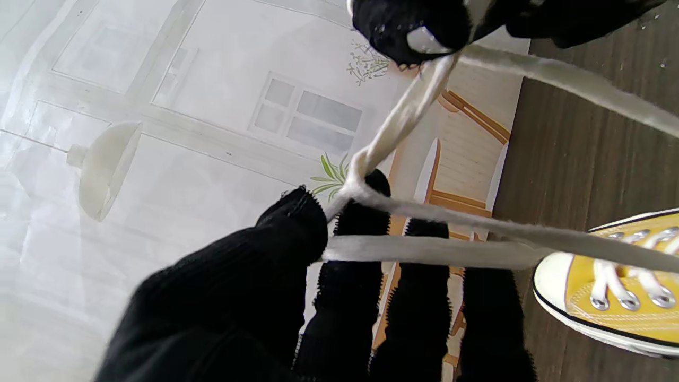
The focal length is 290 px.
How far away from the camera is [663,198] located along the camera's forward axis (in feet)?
0.652

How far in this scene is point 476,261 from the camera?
9.6 cm

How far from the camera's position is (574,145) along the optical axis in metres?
0.295

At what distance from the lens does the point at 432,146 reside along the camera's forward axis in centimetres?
42.0

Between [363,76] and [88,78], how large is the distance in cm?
40.2

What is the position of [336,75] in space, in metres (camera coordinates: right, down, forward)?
(0.011, -0.188, 0.418)

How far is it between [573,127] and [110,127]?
580 mm

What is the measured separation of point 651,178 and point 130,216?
54.0 cm

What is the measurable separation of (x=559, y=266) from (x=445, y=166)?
0.828 ft

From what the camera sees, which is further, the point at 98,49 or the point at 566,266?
the point at 98,49

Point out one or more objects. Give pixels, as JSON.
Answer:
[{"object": "lace", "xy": [425, 249]}]

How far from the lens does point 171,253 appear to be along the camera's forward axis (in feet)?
1.250

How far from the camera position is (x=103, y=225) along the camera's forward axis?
0.388m

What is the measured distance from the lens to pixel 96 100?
41.2 centimetres

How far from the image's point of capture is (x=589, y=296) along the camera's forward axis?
15.9 centimetres

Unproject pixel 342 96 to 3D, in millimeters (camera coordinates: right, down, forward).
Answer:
(20, -157, 415)

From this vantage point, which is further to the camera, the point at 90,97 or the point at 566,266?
the point at 90,97
